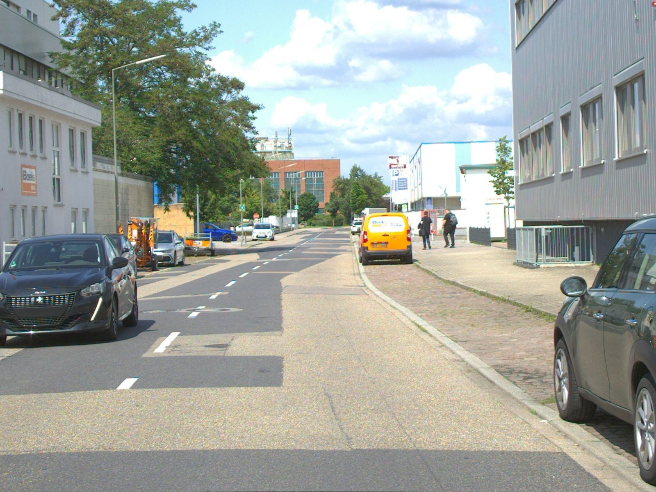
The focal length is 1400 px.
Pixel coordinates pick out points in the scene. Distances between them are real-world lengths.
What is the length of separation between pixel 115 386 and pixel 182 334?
20.3ft

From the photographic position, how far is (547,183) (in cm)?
4591

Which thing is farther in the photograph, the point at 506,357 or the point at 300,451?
the point at 506,357

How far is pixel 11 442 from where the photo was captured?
979cm

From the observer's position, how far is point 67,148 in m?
51.0

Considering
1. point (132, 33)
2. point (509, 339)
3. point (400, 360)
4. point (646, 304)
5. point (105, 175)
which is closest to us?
point (646, 304)

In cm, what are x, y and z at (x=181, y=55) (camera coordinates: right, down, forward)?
(-754, -978, 7225)

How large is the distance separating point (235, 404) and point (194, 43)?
200 ft

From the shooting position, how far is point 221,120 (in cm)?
7770

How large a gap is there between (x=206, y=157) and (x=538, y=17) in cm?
2644

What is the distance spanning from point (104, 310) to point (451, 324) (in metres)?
5.50

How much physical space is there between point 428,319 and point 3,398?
1063 centimetres

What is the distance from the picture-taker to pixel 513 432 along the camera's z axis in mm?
10576

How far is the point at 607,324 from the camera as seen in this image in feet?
31.2

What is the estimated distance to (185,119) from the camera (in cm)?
7109

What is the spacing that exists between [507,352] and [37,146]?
32.3 metres

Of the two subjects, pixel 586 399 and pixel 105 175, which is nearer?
pixel 586 399

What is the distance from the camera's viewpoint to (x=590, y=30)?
3571cm

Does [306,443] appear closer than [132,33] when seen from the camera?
Yes

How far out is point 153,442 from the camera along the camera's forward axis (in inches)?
380

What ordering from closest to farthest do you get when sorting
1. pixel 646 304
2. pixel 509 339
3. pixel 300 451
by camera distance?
pixel 646 304 → pixel 300 451 → pixel 509 339

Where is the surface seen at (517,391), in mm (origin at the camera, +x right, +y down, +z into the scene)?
(1772, 1355, 13187)

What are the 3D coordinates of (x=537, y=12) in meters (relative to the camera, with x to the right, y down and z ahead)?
(7.33, -8.10, 49.16)
